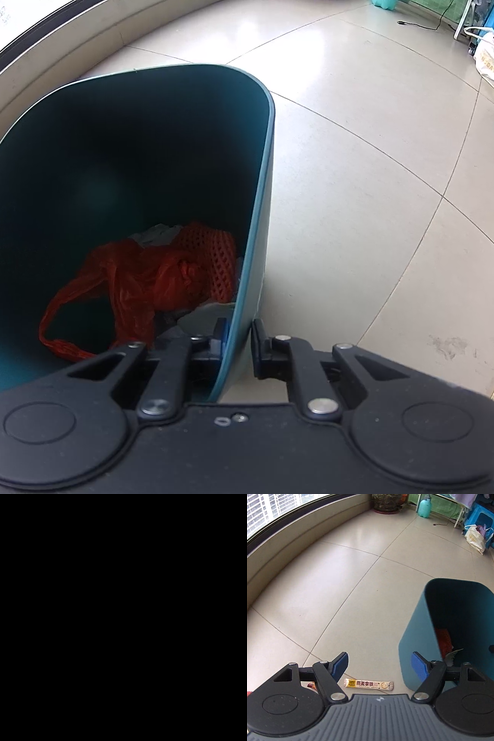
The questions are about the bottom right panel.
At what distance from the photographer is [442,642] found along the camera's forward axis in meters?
0.380

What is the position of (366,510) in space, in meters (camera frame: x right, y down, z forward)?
(-0.058, -1.027, 1.070)

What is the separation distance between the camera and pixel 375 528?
872 mm

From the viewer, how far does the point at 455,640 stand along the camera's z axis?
39.8cm

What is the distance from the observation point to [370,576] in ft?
2.040

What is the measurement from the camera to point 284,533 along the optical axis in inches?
21.09

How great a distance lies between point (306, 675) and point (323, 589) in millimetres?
536

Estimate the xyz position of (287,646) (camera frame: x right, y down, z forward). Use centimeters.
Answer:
(-30.5, 10.6, 44.7)

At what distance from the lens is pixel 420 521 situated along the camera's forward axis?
1011 mm

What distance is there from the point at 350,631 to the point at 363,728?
1.491 feet

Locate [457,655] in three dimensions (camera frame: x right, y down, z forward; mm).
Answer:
(282, 124, 388)

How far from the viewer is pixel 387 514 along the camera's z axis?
40.81 inches

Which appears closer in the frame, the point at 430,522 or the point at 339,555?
the point at 339,555

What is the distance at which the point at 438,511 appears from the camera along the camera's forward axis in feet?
3.699

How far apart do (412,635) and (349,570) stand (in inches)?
18.97

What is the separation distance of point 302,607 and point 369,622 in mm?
281

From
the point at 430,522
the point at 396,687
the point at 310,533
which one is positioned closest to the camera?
the point at 396,687

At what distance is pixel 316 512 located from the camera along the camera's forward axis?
25.23 inches

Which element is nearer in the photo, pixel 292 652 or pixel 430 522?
pixel 292 652

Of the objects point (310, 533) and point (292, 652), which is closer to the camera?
point (292, 652)

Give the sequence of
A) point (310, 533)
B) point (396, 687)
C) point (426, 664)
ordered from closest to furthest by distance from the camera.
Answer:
point (426, 664) < point (396, 687) < point (310, 533)

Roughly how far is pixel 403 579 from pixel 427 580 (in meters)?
0.124

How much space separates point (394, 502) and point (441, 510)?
60.5 cm
